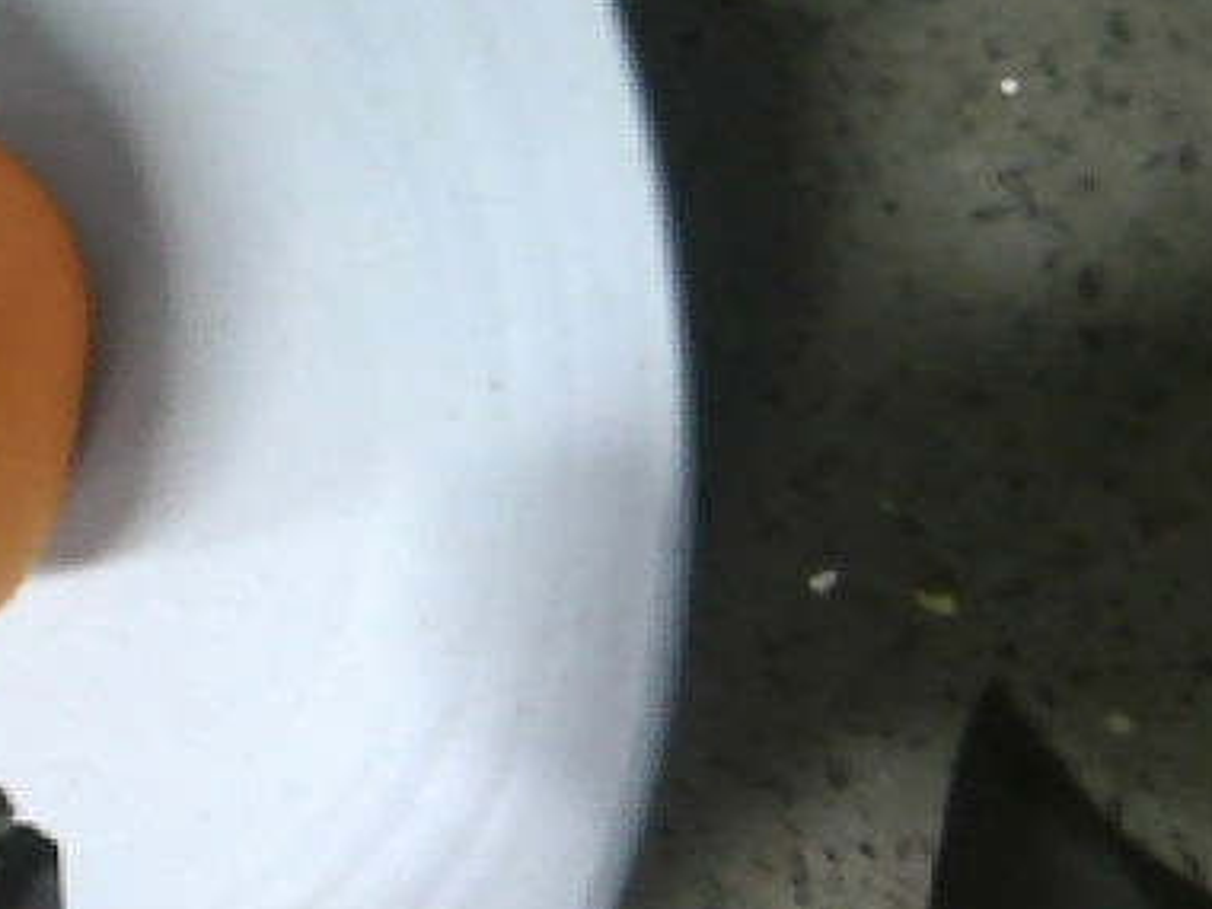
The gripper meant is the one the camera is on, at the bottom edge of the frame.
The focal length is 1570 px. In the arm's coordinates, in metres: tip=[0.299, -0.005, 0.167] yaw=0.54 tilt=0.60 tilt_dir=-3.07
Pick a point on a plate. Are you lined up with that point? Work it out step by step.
Plate: pixel (371, 527)
Where the gripper would land, going straight down: (662, 785)
Gap right in the picture ≈ -0.046 m
Gap up in the picture ≈ 0.018 m
Picture right, in the arm's axes = (cos(yaw), sin(yaw)) = (cos(0.54), sin(0.54)) = (0.858, 0.514)
Picture up, in the arm's axes = (-sin(yaw), cos(yaw)) = (-0.514, 0.858)
Move = gap right · picture right + gap up · picture up = -0.046 · (0.858, 0.514) + 0.018 · (-0.514, 0.858) = (-0.049, -0.008) m
Goal = tip + move = (0.299, -0.005) + (-0.049, -0.008) = (0.250, -0.013) m
Distance to move = √((-0.049)² + (-0.008)²) = 0.050 m
Lined up (within 0.02 m)? 0.050 ≥ 0.02, so no
